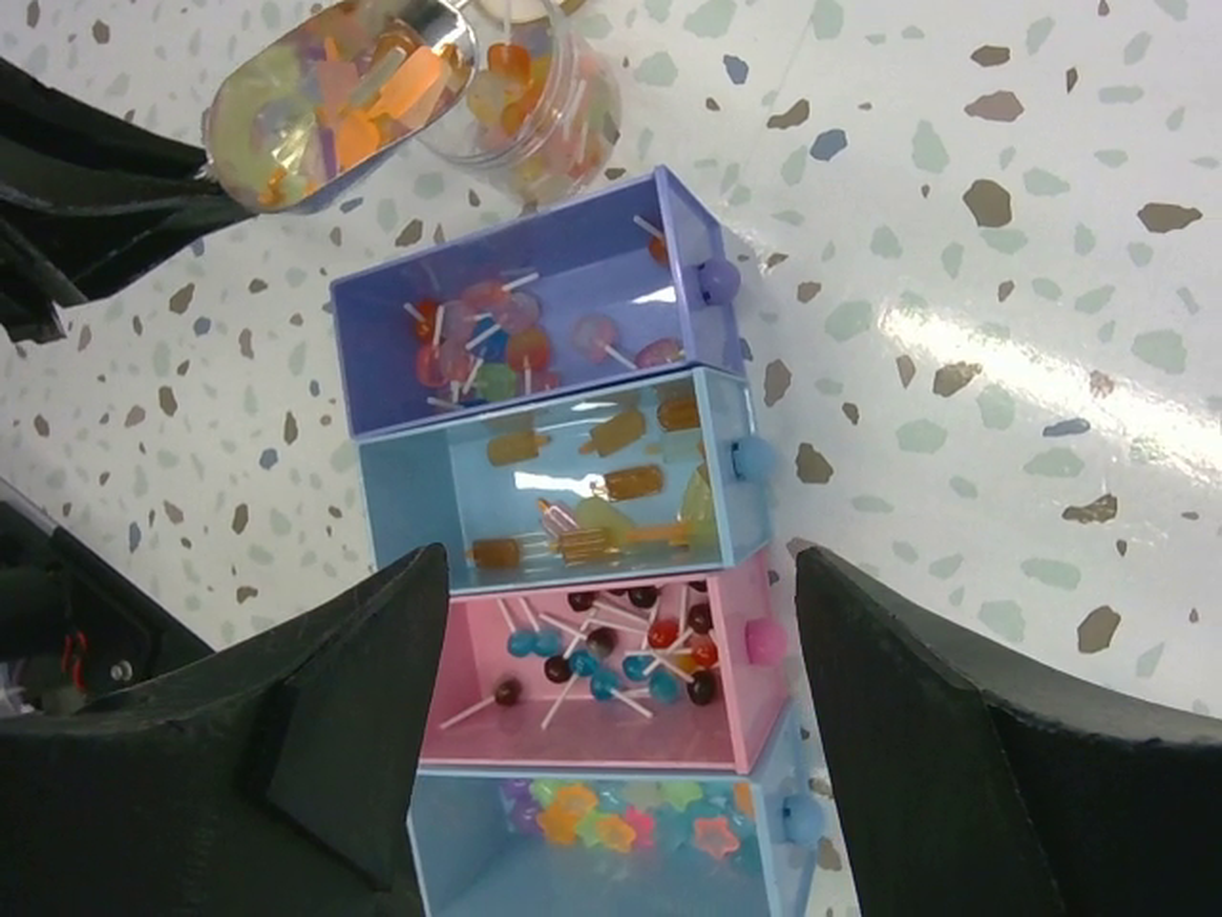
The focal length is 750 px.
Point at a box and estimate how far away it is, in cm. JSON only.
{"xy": [587, 253], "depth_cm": 35.1}
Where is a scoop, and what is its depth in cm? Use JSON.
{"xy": [350, 85], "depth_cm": 27.9}
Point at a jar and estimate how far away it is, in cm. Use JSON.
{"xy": [531, 128], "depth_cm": 32.0}
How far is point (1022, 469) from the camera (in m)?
0.30
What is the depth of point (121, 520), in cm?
51.2
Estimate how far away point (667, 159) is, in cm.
35.1
